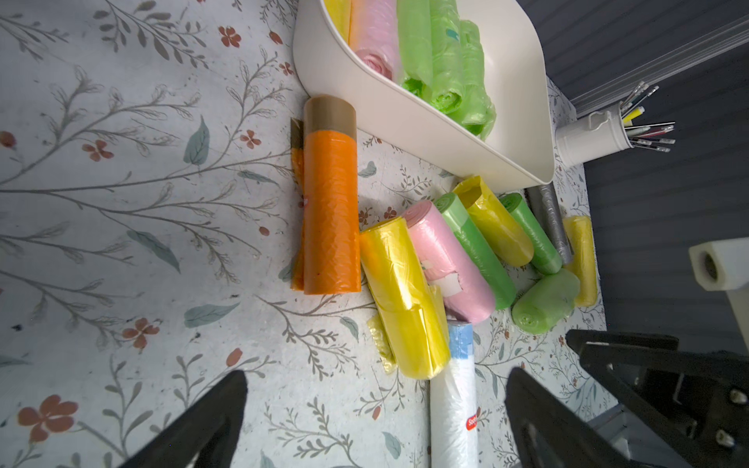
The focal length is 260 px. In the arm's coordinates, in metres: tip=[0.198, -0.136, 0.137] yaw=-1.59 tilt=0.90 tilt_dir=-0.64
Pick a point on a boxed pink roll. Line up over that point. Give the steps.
Boxed pink roll: pixel (451, 270)
Spot straight below the gripper: (274, 339)
Gap right in the image ≈ 0.149 m
Gap up in the image ≈ 0.053 m
Image right, in the arm's axes = (cos(yaw), sin(yaw)) = (cos(-1.59), sin(-1.59)) = (-0.019, -1.000)
Image up, in the arm's axes = (-sin(yaw), cos(yaw)) = (1.000, -0.019)
Move = gap right * image right + gap up * image up = 0.149 * (-0.019, -1.000) + 0.053 * (1.000, -0.019) = (0.050, -0.150) m
New position = tip + move = (0.198, -0.136) + (0.050, -0.150) = (0.248, -0.286) m
Distance to move = sqrt(0.050^2 + (-0.150)^2) = 0.158 m
Already lined up (within 0.02 m)? 0.158 >= 0.02, so no
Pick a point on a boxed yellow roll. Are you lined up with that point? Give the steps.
Boxed yellow roll: pixel (409, 304)
Spot straight below the gripper: (274, 339)
Gap right in the image ≈ 0.093 m
Gap up in the image ≈ 0.023 m
Image right, in the arm's axes = (cos(yaw), sin(yaw)) = (cos(-1.59), sin(-1.59)) = (-0.019, -1.000)
Image up, in the arm's axes = (-sin(yaw), cos(yaw)) = (1.000, -0.019)
Move = gap right * image right + gap up * image up = 0.093 * (-0.019, -1.000) + 0.023 * (1.000, -0.019) = (0.021, -0.093) m
New position = tip + move = (0.198, -0.136) + (0.021, -0.093) = (0.219, -0.229) m
Distance to move = sqrt(0.021^2 + (-0.093)^2) = 0.095 m
Lined up (within 0.02 m)? 0.095 >= 0.02, so no
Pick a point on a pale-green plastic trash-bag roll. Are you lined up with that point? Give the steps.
Pale-green plastic trash-bag roll: pixel (474, 114)
Spot straight below the gripper: (274, 339)
Gap right in the image ≈ 0.202 m
Gap up in the image ≈ 0.231 m
Image right, in the arm's axes = (cos(yaw), sin(yaw)) = (cos(-1.59), sin(-1.59)) = (-0.019, -1.000)
Image up, in the arm's axes = (-sin(yaw), cos(yaw)) = (1.000, -0.019)
Move = gap right * image right + gap up * image up = 0.202 * (-0.019, -1.000) + 0.231 * (1.000, -0.019) = (0.227, -0.206) m
New position = tip + move = (0.198, -0.136) + (0.227, -0.206) = (0.425, -0.342) m
Distance to move = sqrt(0.227^2 + (-0.206)^2) = 0.307 m
Lined up (within 0.02 m)? 0.307 >= 0.02, so no
